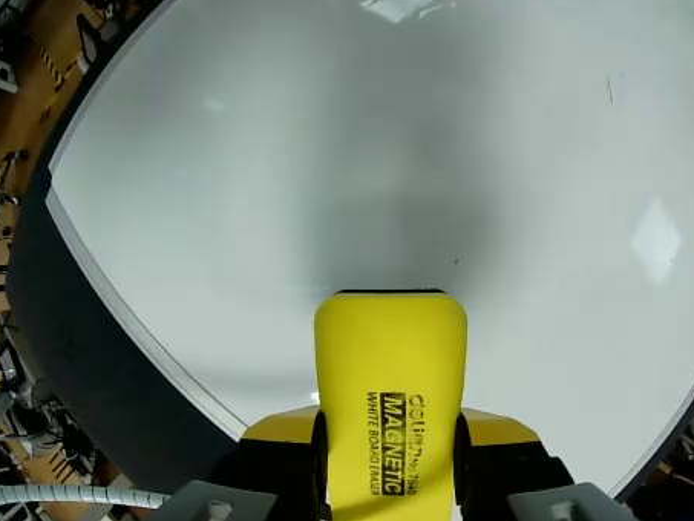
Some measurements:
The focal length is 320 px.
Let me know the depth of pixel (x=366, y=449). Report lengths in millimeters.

Approximately 96 millimeters.

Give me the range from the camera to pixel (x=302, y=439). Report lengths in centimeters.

Approximately 8.2 centimeters.

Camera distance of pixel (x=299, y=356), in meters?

Approximately 0.174 meters.

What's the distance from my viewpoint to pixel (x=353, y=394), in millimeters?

Approximately 97 millimeters.

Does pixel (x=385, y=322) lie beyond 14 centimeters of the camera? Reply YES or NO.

NO.

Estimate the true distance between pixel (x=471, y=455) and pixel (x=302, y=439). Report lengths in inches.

Approximately 1.9 inches.

